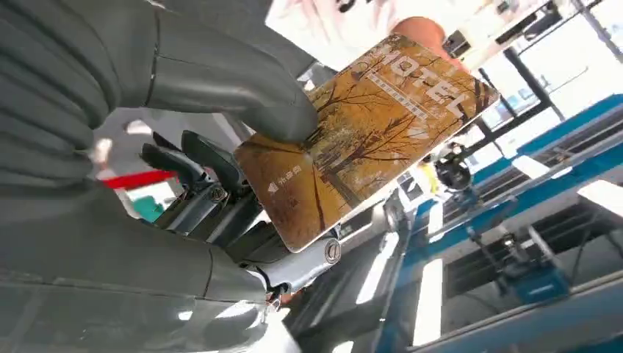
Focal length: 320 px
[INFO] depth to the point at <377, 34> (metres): 0.815
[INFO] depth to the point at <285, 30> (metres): 0.895
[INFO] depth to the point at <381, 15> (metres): 0.795
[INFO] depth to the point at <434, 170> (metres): 1.949
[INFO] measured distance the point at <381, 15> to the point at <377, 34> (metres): 0.045
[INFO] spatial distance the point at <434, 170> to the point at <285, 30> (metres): 1.389
